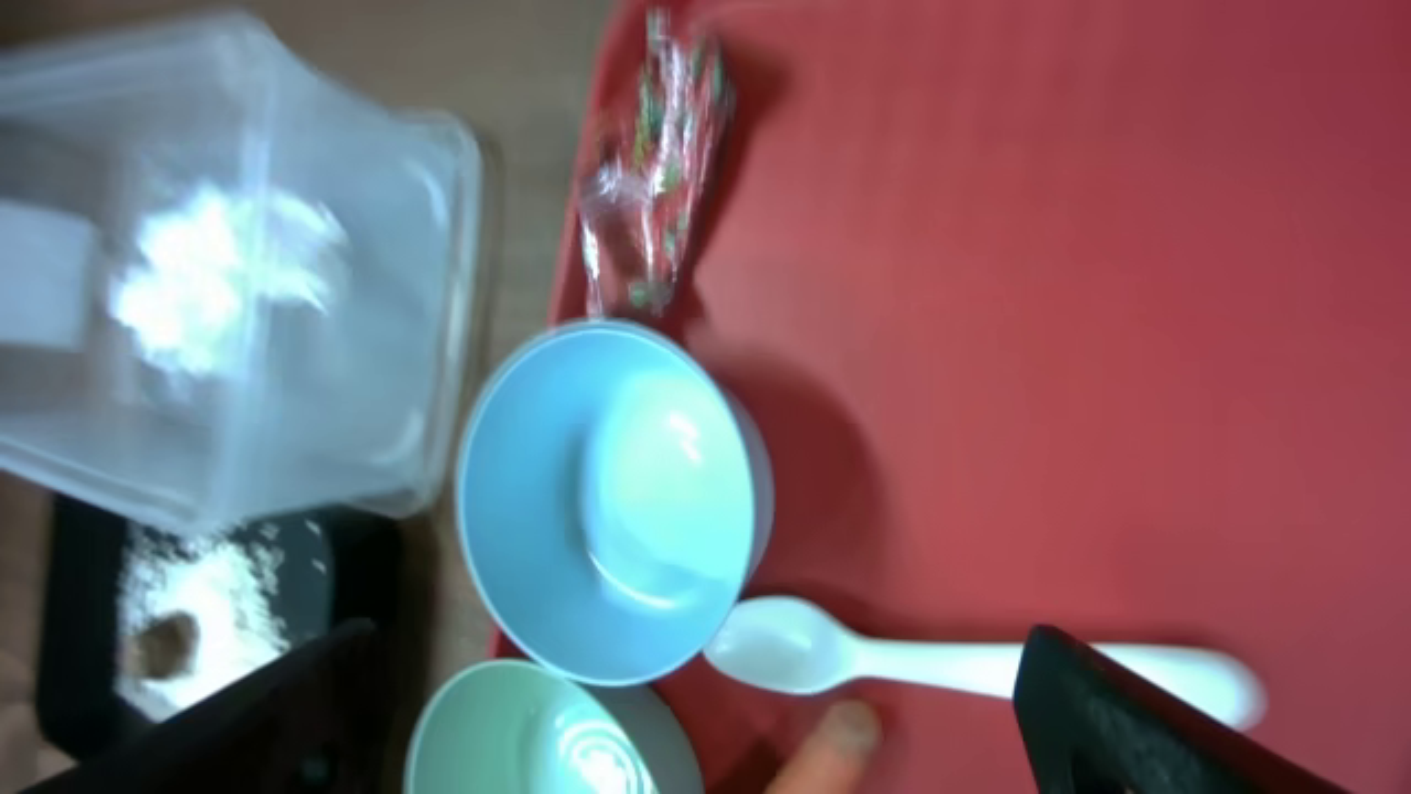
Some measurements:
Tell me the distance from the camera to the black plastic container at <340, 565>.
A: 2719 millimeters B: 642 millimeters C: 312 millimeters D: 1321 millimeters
C
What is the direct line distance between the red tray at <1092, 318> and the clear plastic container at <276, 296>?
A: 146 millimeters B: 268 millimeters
B
